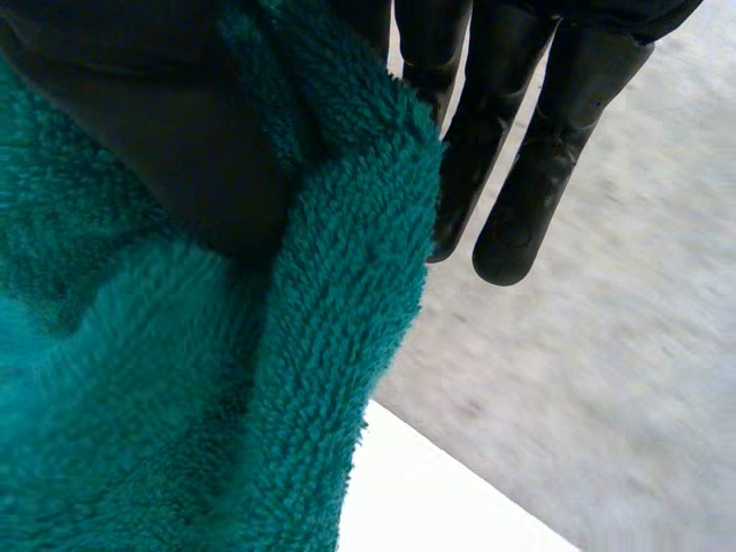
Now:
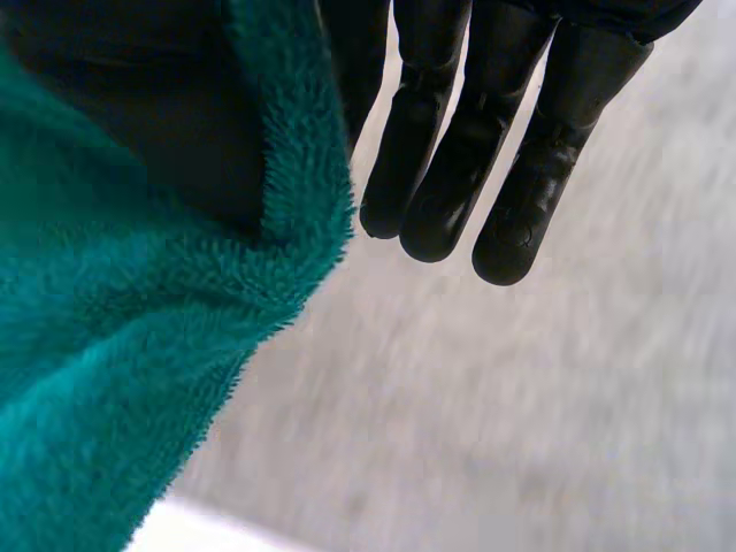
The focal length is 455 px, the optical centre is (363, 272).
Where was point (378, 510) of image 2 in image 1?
[475, 439]
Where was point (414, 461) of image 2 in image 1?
[521, 410]
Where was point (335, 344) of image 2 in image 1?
[476, 287]
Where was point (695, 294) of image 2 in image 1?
out of view
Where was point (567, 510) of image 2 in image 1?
[656, 496]
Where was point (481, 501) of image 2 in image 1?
[573, 463]
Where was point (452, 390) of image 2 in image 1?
[577, 359]
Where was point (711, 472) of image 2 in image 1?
out of view
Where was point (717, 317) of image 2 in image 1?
out of view
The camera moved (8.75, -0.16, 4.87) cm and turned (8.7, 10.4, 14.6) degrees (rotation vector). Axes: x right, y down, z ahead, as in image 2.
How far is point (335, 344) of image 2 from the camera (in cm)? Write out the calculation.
In image 1: (476, 287)
Lens distortion: small
Corrected for the turn = (476, 287) rotated by (-8.7, -10.4, -14.6) degrees = (402, 337)
Shift in x = 402 − 335 = 67 px
Pixels from centre = 402 − 363 = 39 px
Depth = (focal length × move right − pixels from centre × move ahead) ÷ shift = (455 × 8.75 − 39 × 4.87) ÷ 67 = (3981.25 − 189.93) ÷ 67 = 3791.32 ÷ 67 = 56.6 cm
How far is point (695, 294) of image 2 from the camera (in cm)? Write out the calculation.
In image 1: out of view, so can't triangulate
Depth ≈ 47.8 cm
